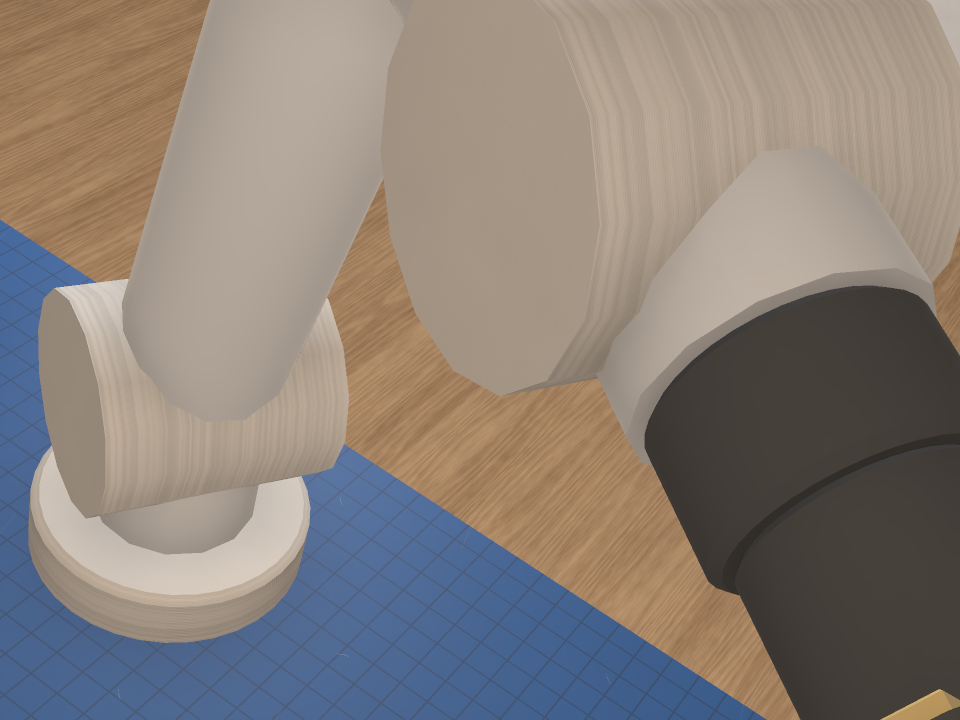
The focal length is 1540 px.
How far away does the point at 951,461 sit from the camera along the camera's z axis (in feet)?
1.060

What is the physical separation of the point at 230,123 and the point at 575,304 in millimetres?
225

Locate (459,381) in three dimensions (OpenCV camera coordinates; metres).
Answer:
(-0.029, 0.030, 2.189)

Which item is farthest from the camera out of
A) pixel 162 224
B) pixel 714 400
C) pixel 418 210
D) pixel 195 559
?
pixel 195 559

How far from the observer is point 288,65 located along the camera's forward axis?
1.641ft

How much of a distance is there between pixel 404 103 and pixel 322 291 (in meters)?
0.226

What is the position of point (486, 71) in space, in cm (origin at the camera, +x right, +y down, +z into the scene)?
(0.2, -6.8, 36.6)

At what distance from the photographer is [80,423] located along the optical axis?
27.01 inches

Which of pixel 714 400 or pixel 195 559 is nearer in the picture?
pixel 714 400

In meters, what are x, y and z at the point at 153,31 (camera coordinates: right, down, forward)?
(-0.570, -0.574, 2.696)

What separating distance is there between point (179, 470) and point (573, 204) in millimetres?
381

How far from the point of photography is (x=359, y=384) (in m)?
2.135

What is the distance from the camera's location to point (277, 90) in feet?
1.674

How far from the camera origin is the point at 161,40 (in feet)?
8.792

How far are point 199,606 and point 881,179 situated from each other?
1.482ft

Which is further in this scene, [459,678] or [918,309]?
[459,678]

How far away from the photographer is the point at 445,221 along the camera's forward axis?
1.295ft

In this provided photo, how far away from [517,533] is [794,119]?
1657 mm

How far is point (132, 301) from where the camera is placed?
64.7 cm

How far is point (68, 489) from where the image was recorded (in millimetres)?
724

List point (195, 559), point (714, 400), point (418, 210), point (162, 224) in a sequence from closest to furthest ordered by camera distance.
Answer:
point (714, 400) → point (418, 210) → point (162, 224) → point (195, 559)

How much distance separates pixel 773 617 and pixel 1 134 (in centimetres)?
223.0

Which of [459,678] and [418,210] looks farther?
[459,678]
